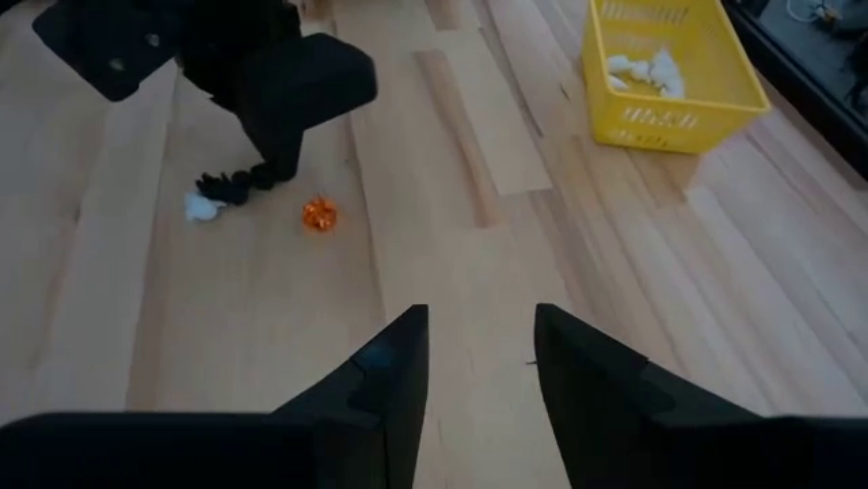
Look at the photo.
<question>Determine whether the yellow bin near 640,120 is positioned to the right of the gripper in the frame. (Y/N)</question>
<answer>Y</answer>
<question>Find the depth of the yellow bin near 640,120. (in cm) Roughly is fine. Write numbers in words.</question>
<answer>thirty-two centimetres</answer>
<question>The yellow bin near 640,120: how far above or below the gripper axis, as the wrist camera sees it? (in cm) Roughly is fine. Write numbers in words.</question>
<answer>up: three centimetres</answer>
